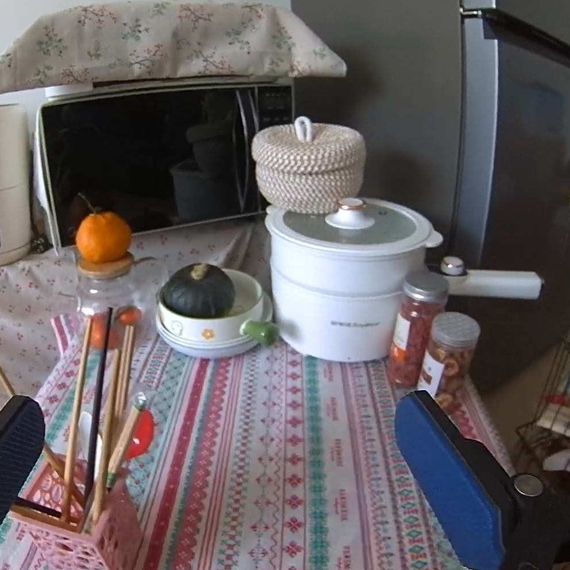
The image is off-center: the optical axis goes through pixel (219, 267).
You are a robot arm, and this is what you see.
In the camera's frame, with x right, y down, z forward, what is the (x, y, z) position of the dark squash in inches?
(-1.3, 1.3, 23.1)
